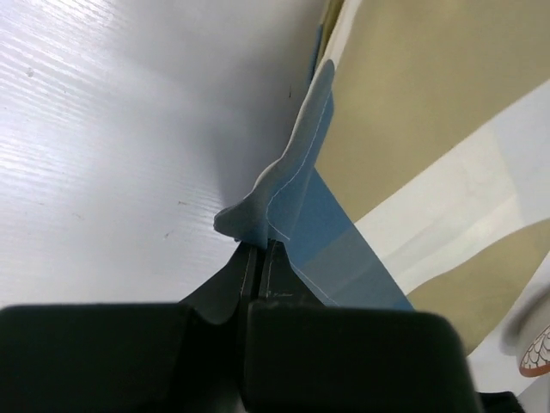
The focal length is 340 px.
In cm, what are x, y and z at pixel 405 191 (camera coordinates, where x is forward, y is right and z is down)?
(27.6, 10.6, -1.5)

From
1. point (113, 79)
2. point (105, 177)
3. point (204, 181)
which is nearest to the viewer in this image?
point (113, 79)

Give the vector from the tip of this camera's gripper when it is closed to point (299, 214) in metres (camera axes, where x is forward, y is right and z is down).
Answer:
(0.101, 0.024, -0.013)

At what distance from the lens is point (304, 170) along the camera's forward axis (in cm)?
22.6

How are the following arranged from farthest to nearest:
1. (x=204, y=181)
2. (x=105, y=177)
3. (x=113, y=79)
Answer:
1. (x=204, y=181)
2. (x=105, y=177)
3. (x=113, y=79)

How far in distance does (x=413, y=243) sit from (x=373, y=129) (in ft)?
0.437

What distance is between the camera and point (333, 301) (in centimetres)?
32.0

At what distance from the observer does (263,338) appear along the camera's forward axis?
0.107ft

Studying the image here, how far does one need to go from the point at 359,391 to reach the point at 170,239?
214 millimetres

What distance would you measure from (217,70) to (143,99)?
43mm

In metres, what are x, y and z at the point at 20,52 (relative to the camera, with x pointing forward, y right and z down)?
(0.152, -0.116, -0.072)

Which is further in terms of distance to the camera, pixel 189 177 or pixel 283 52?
pixel 189 177

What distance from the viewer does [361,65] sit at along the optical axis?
20.5cm

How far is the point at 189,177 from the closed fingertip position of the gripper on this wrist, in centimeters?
8.4

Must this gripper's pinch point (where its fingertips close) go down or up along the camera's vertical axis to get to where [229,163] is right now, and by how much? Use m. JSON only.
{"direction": "up", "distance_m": 0.046}

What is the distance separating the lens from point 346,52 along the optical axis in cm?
19.8

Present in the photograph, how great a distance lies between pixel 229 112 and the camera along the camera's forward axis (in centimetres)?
19.6

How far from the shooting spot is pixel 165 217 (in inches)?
8.59

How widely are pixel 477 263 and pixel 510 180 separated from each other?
0.103m

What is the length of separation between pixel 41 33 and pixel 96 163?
66 mm

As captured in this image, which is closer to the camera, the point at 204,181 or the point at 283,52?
the point at 283,52

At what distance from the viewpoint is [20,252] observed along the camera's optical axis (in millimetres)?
200

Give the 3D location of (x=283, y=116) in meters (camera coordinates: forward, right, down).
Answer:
(0.208, 0.005, -0.057)

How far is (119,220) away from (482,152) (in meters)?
0.287

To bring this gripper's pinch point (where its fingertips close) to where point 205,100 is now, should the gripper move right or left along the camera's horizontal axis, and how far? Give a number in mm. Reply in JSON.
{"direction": "left", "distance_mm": 33}

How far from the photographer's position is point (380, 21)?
0.194 metres

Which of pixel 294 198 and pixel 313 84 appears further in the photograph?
pixel 294 198
